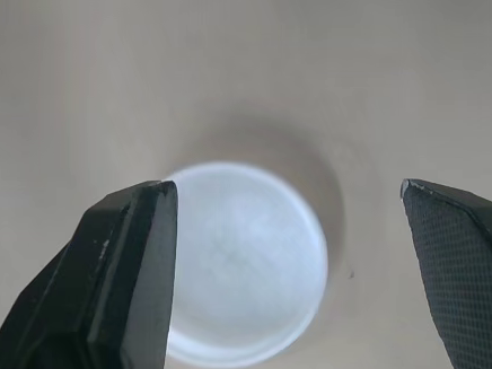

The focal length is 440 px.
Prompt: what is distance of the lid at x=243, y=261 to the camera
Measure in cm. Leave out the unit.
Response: 13.7

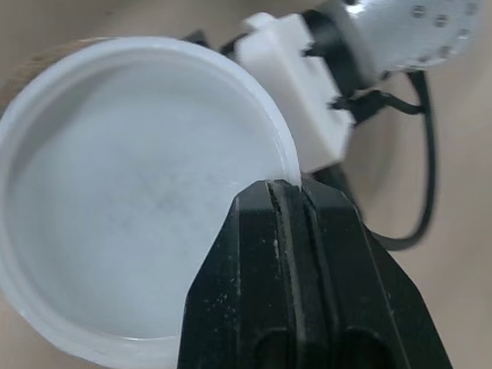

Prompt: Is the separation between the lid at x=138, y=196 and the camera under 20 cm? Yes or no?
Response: Yes

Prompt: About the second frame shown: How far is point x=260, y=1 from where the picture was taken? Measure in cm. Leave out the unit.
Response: 25.5

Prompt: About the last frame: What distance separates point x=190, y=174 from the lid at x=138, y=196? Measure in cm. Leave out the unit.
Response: 1.4

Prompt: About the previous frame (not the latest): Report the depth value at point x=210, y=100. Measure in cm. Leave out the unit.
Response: 13.7

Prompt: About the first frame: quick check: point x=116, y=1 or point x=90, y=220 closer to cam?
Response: point x=90, y=220

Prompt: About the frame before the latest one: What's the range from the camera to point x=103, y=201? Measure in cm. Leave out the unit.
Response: 8.1

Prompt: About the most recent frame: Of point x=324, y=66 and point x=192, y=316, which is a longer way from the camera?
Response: point x=324, y=66

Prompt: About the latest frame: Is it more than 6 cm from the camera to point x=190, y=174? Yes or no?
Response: Yes

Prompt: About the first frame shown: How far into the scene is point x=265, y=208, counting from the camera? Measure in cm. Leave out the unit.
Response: 13.5

